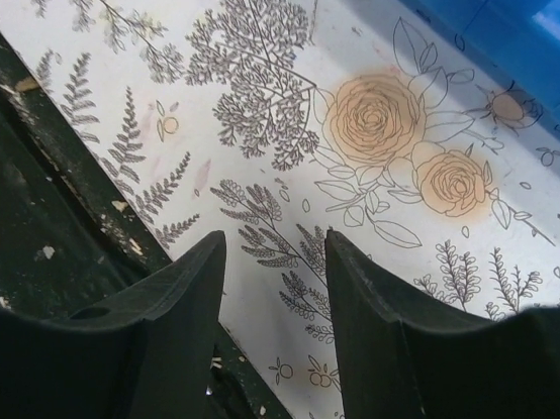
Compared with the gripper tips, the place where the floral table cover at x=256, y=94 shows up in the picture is higher.
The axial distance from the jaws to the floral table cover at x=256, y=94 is 6 cm.
